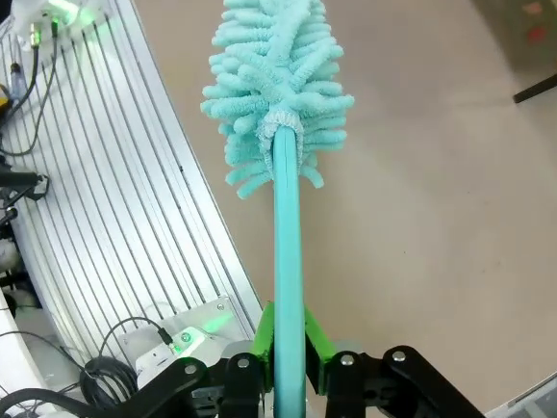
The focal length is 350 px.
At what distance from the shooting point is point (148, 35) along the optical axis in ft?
1.311

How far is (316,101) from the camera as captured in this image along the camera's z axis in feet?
0.481

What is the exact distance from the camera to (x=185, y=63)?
0.397m

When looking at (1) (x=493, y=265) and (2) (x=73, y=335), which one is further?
(2) (x=73, y=335)

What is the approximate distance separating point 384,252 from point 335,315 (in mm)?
94

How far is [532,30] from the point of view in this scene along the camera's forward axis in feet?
1.110

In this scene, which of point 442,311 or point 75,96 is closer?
point 442,311

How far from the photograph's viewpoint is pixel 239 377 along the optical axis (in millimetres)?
96

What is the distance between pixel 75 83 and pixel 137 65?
5.61 inches

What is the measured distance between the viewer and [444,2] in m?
0.353

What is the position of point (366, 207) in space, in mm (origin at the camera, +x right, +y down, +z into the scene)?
(99, -2, 384)

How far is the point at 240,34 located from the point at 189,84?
0.258 m

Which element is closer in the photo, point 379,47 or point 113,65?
point 379,47

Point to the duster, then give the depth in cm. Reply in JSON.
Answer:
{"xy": [274, 75], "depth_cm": 14.6}

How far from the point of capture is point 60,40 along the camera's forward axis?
0.547 metres

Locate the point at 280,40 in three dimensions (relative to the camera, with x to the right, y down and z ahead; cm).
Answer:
(0.1, -8.0, 15.2)

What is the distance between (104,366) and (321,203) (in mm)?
541

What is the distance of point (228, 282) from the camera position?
550mm
